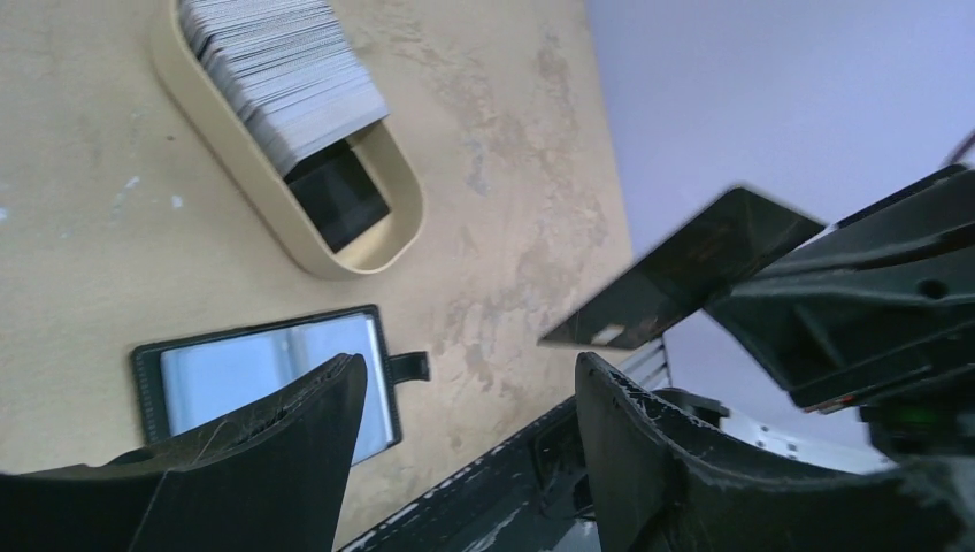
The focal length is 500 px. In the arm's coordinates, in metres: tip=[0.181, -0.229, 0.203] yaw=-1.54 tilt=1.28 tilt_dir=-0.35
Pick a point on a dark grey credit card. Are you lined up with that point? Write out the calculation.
Dark grey credit card: pixel (746, 229)
Where the gripper would land, going straight down: (202, 386)
Error right in the picture ≈ 0.037 m
Error up in the picture ≈ 0.038 m
Picture right, in the arm's axes = (cos(yaw), sin(yaw)) = (cos(-1.54), sin(-1.54)) = (0.031, -1.000)
Picture up, in the arm's axes = (-sin(yaw), cos(yaw)) = (1.000, 0.031)
Move = error right * picture right + error up * picture up = 0.037 * (0.031, -1.000) + 0.038 * (1.000, 0.031) = (0.039, -0.036) m
New position = tip + move = (0.181, -0.229) + (0.039, -0.036) = (0.220, -0.265) m
Distance to move = sqrt(0.039^2 + (-0.036)^2) = 0.053 m
Lined up (within 0.02 m)? 0.053 >= 0.02, so no
